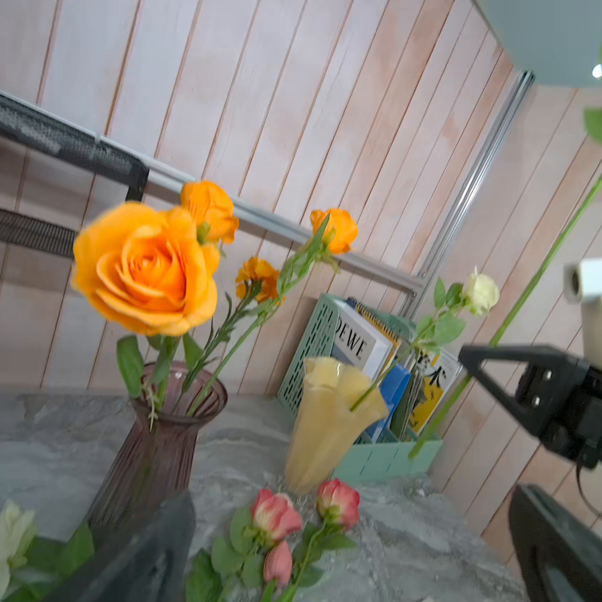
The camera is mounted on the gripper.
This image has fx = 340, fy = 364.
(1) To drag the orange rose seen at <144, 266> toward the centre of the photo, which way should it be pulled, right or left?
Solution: right
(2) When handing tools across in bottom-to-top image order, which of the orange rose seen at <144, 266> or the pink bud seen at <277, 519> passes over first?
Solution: the pink bud
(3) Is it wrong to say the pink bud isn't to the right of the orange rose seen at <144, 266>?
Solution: yes
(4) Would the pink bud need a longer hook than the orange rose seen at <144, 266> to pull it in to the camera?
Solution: yes
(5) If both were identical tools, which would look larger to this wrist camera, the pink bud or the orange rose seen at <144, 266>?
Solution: the orange rose
